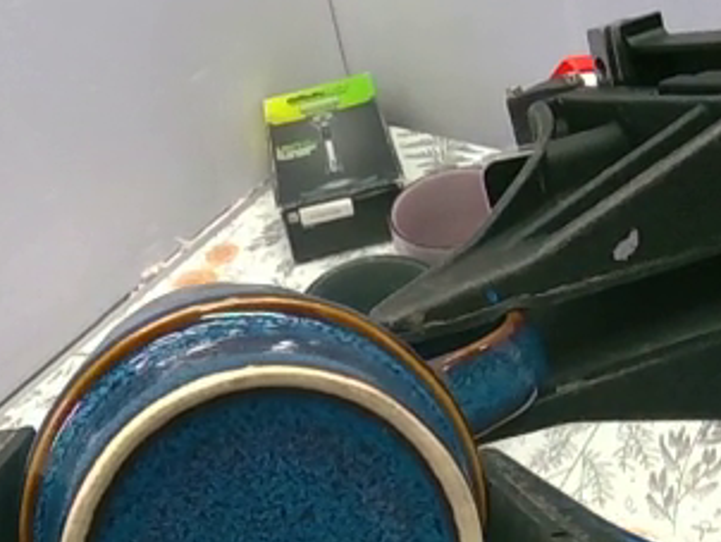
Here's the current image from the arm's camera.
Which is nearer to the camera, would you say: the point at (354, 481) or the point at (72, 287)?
The point at (354, 481)
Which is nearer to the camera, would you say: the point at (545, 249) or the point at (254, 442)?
The point at (254, 442)
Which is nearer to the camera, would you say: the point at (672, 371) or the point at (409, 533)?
The point at (409, 533)
